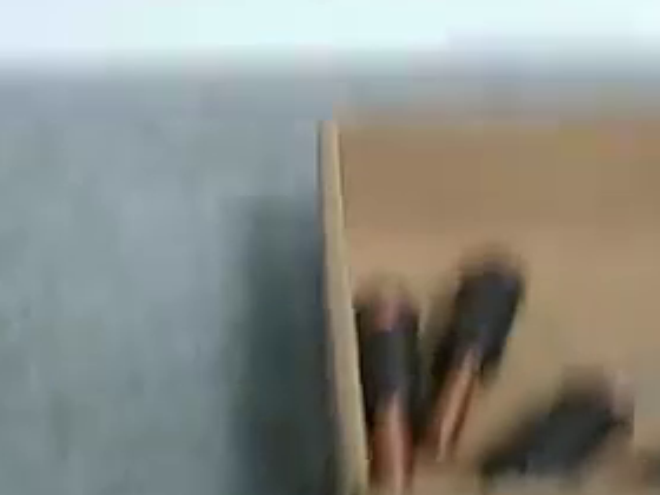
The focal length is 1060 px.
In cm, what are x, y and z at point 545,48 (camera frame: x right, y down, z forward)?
(8.8, -8.1, 44.9)

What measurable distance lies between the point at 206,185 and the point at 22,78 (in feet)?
0.372

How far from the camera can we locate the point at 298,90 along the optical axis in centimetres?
41.6

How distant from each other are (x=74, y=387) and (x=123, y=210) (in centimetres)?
8.6

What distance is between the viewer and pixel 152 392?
0.277 metres

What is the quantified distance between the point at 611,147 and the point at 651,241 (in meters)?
0.031

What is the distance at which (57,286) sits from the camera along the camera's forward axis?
0.315 meters

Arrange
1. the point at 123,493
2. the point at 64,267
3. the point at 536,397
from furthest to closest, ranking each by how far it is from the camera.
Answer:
the point at 64,267 > the point at 536,397 > the point at 123,493

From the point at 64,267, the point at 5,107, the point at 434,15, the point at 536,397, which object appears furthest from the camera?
the point at 434,15

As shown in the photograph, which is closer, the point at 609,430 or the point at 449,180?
the point at 609,430

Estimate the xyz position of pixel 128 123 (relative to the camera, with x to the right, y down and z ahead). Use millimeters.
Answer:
(-74, -46, 396)

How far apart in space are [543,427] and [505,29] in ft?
0.803

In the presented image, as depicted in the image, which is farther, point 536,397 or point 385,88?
point 385,88

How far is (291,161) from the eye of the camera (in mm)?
374

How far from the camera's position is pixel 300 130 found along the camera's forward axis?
0.391 meters

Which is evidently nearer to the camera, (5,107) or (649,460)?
(649,460)

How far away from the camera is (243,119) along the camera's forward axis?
398mm

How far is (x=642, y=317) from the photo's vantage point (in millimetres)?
300

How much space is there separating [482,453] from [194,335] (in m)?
0.088

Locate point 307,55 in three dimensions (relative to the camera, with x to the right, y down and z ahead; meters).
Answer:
(-0.009, -0.078, 0.442)

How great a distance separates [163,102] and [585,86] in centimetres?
16.2

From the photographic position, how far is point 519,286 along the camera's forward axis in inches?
11.80

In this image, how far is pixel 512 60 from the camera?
440 millimetres
